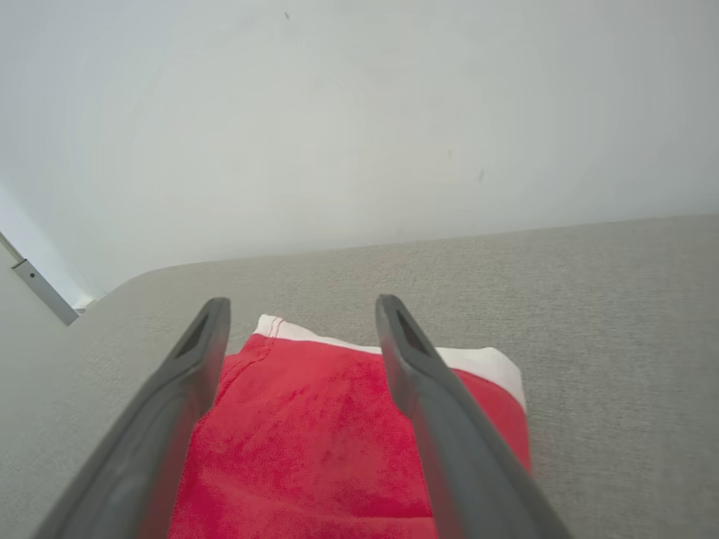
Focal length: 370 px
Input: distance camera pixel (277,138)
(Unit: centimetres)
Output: The camera is 54.9 cm from pixel (277,138).
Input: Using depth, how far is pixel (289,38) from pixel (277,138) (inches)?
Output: Straight line: 5.0 in.
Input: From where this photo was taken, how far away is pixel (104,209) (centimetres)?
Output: Roughly 74.3 cm.
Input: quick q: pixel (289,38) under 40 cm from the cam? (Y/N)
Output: N.
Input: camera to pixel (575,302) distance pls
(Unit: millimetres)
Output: Roughly 256 mm from the viewpoint.
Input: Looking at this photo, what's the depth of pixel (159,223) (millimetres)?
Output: About 713 mm from the camera.
